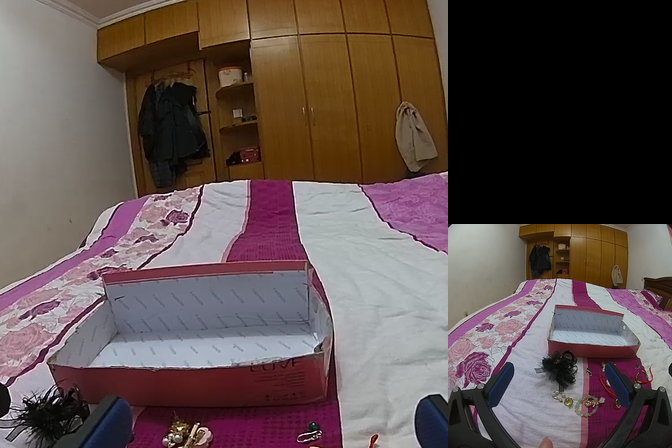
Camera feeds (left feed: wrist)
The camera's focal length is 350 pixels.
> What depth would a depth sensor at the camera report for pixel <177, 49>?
Roughly 3.014 meters.
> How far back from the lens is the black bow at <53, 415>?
0.229 meters from the camera.
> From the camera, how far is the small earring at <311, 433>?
0.215 meters or so.
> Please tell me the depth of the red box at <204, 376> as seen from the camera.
Maybe 0.258 meters.
